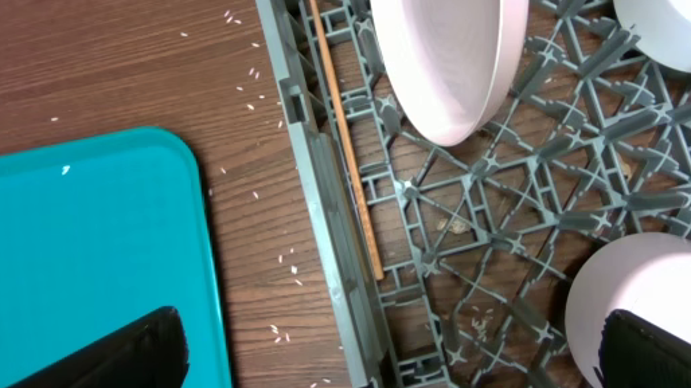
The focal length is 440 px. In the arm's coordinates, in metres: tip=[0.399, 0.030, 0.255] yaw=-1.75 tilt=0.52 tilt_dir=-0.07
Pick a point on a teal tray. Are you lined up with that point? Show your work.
Teal tray: pixel (89, 253)
Where the gripper would land: (412, 247)
Offset right in the picture ~ -0.280 m
Offset up in the picture ~ -0.011 m
Picture right, in the arm's axes = (cos(yaw), sin(yaw)) = (cos(-1.75), sin(-1.75)) = (-0.178, -0.984)
Picture up, in the arm's axes = (-sin(yaw), cos(yaw)) = (0.984, -0.178)
Move = offset right * picture right + offset up * picture up = -0.280 * (-0.178, -0.984) + (-0.011) * (0.984, -0.178) = (0.039, 0.277) m
New position = tip + move = (0.399, 0.030) + (0.039, 0.277) = (0.438, 0.307) m
Distance to move = sqrt(0.039**2 + 0.277**2) = 0.280 m
Lined up (within 0.02 m)? 0.280 >= 0.02, so no
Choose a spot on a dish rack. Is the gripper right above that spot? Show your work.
Dish rack: pixel (627, 147)
Where the gripper would land: (412, 247)
Offset right in the picture ~ 0.163 m
Offset up in the picture ~ 0.077 m
Picture right, in the arm's axes = (cos(yaw), sin(yaw)) = (cos(-1.75), sin(-1.75)) = (-0.178, -0.984)
Picture up, in the arm's axes = (-sin(yaw), cos(yaw)) = (0.984, -0.178)
Move = offset right * picture right + offset up * picture up = 0.163 * (-0.178, -0.984) + 0.077 * (0.984, -0.178) = (0.047, -0.174) m
New position = tip + move = (0.399, 0.030) + (0.047, -0.174) = (0.446, -0.144) m
Distance to move = sqrt(0.047**2 + (-0.174)**2) = 0.180 m
Lined up (within 0.02 m)? 0.180 >= 0.02, so no
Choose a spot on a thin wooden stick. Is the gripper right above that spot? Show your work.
Thin wooden stick: pixel (312, 2)
Where the gripper would land: (412, 247)
Offset right in the picture ~ -0.083 m
Offset up in the picture ~ 0.198 m
Picture right, in the arm's axes = (cos(yaw), sin(yaw)) = (cos(-1.75), sin(-1.75)) = (-0.178, -0.984)
Picture up, in the arm's axes = (-sin(yaw), cos(yaw)) = (0.984, -0.178)
Move = offset right * picture right + offset up * picture up = -0.083 * (-0.178, -0.984) + 0.198 * (0.984, -0.178) = (0.210, 0.046) m
New position = tip + move = (0.399, 0.030) + (0.210, 0.046) = (0.609, 0.076) m
Distance to move = sqrt(0.210**2 + 0.046**2) = 0.215 m
Lined up (within 0.02 m)? 0.215 >= 0.02, so no
